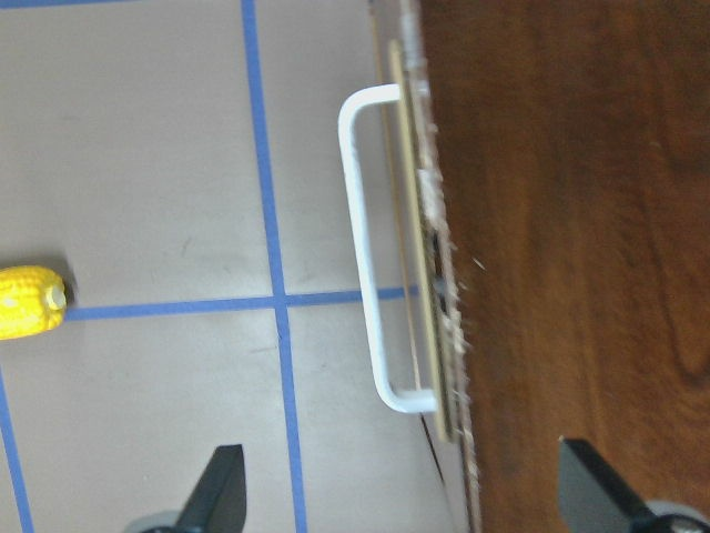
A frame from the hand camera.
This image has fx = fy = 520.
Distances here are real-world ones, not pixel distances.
- direct distance the point at (202, 53)–the point at (547, 364): 33.5 cm
- Distance (the point at (143, 253), the point at (555, 398)): 34.0 cm
- the point at (202, 53) camera depth: 39.4 cm
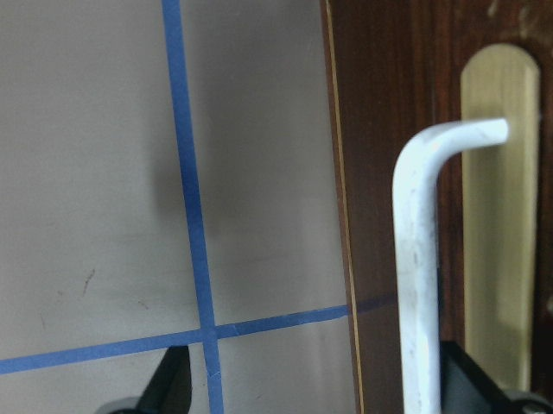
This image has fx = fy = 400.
- direct distance the point at (488, 105)–the point at (84, 232): 24.2 cm
- Distance (the point at (425, 223), the white bent metal handle seen at (414, 285)): 2.1 cm
- the point at (62, 265) camera depth: 26.5 cm
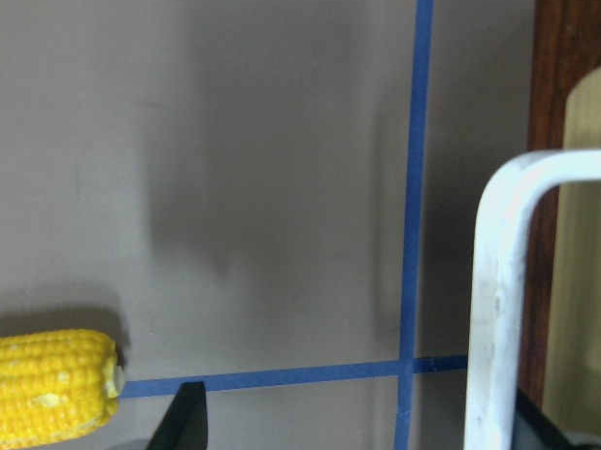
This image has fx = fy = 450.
- direct distance the white handle seen at (492, 283)–the point at (239, 407): 19.2 cm
- Distance (the point at (285, 148), the point at (107, 171)): 9.7 cm
- the white handle seen at (492, 283) camera depth: 15.3 cm
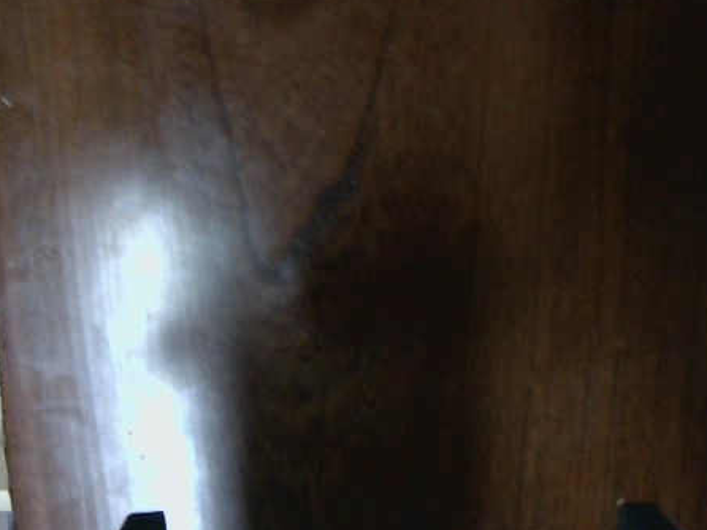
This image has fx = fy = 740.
- direct distance the point at (576, 83)–the point at (595, 216): 4.5 cm
- Distance (the point at (325, 459), the point at (484, 94)): 13.6 cm
- the point at (332, 365) camera depth: 25.6 cm
